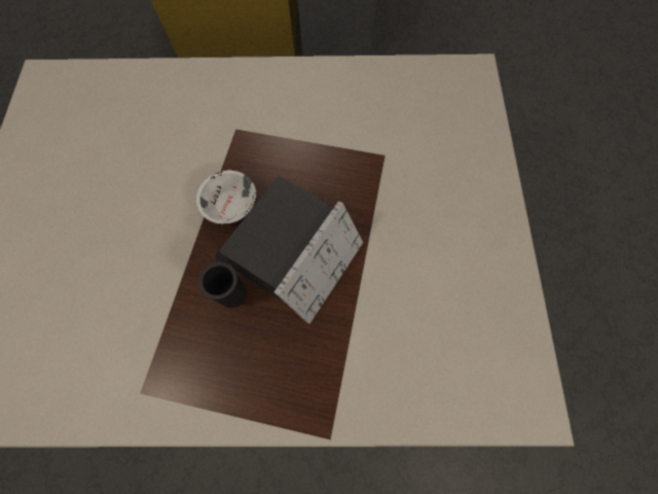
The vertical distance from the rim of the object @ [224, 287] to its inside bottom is 72 millimeters.
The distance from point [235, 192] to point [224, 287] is 150 millimeters.
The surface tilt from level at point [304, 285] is 67 degrees.
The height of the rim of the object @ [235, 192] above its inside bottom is 23 millimeters.
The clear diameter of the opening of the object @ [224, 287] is 38 millimeters.
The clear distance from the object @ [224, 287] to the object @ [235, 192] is 76 millimeters.
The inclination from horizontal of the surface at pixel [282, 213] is 0 degrees.
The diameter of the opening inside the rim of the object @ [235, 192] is 79 millimeters.
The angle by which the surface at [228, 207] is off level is 0 degrees.
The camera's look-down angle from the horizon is 70 degrees.
